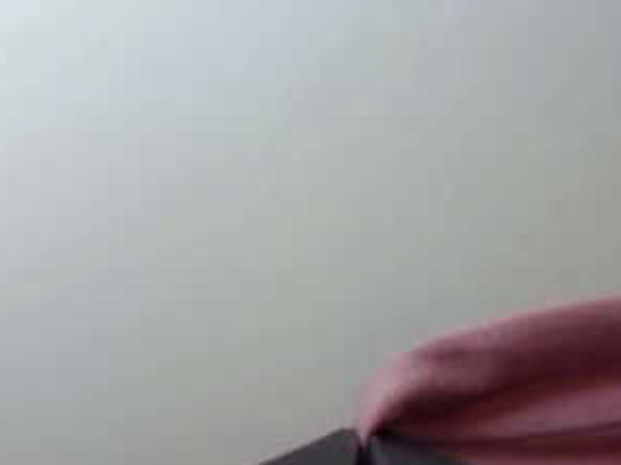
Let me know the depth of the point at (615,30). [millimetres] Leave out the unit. 867
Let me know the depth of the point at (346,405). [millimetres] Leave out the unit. 735
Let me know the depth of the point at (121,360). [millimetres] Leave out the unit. 707
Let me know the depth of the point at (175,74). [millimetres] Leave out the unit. 765
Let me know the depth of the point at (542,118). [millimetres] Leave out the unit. 826
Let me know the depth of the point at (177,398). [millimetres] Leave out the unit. 710
